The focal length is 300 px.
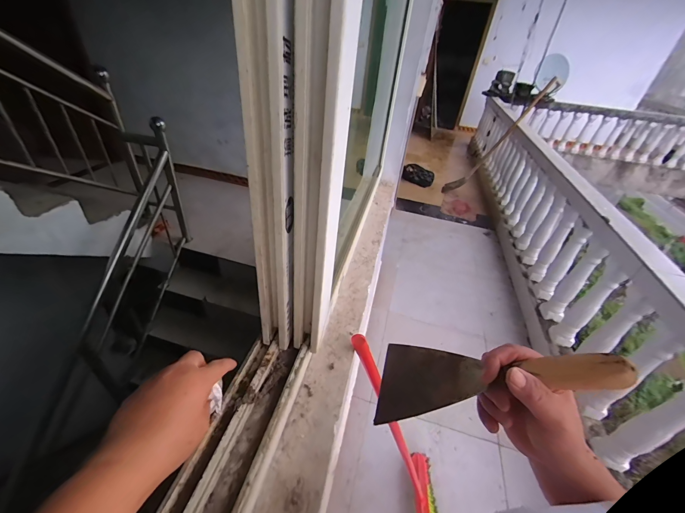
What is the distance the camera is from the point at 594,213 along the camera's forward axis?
1448 mm

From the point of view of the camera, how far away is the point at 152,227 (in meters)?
2.092

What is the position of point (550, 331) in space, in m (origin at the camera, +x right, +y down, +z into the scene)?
(1.187, 0.427, 1.699)

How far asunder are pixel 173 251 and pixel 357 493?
191.2 cm

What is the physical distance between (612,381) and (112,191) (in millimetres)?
2409

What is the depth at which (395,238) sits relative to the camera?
2423 mm

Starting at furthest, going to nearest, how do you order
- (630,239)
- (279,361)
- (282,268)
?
1. (630,239)
2. (279,361)
3. (282,268)

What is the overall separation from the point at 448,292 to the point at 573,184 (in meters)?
0.925

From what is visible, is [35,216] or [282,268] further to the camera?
[35,216]

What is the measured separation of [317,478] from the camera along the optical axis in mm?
353

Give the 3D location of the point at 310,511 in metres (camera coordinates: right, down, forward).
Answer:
(-0.036, 0.281, 0.327)

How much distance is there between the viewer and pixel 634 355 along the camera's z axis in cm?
120.3

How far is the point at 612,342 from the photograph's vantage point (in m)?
1.323

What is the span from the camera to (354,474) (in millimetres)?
1122

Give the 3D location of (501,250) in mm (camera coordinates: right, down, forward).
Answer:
(1261, -46, 2349)

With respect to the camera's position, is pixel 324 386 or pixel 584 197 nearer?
pixel 324 386

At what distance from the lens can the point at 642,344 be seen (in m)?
1.152

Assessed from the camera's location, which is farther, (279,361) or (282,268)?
(279,361)

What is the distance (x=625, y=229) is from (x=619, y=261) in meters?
0.149

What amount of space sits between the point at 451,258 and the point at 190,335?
6.657 ft

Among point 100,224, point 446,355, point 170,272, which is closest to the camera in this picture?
point 446,355

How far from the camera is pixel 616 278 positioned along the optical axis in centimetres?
131.9

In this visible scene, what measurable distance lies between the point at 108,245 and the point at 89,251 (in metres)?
0.103
